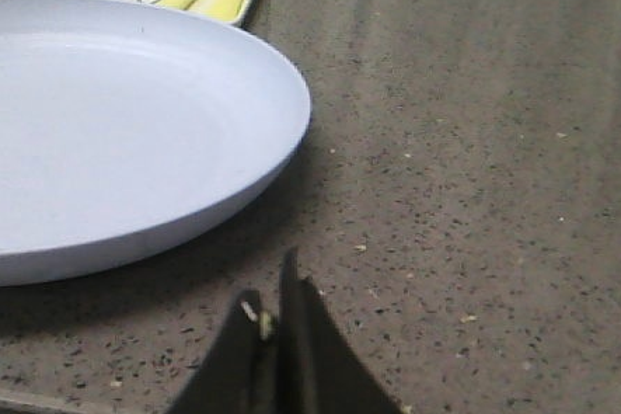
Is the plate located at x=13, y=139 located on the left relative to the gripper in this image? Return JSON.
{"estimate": true}
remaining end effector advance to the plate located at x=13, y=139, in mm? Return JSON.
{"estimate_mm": 179}
